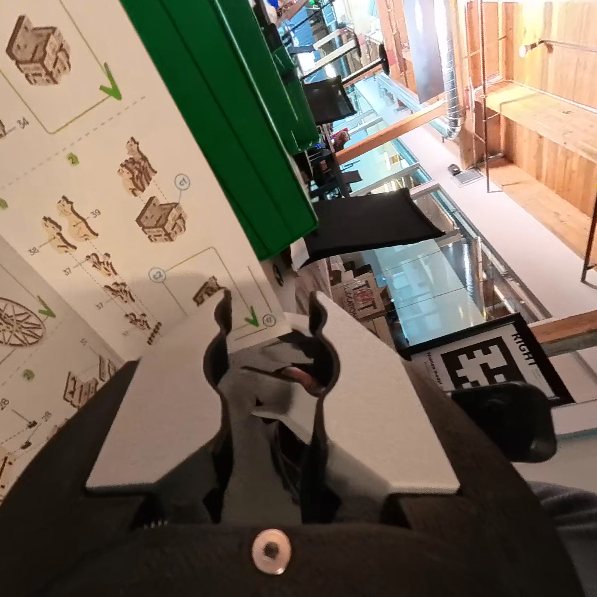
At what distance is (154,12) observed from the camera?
17.9 cm

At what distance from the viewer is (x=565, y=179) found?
4.802 meters

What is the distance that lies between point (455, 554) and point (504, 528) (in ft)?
0.039

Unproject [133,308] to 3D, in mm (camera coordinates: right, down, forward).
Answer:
(-78, 6, 147)

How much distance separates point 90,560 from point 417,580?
0.048 m

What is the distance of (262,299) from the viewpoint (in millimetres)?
152

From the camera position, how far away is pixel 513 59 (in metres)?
5.184

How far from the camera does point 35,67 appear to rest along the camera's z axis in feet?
0.328

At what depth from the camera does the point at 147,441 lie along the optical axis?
66mm

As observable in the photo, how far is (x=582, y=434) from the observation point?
118.49 inches

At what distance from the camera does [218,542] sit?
0.047 m

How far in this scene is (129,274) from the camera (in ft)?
0.457

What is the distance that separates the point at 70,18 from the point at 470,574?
0.517 ft

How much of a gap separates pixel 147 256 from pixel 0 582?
0.372ft

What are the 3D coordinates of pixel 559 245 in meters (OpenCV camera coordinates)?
(3.305, -0.626, 4.569)

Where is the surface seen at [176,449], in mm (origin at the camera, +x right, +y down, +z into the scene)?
(-26, 32, 64)
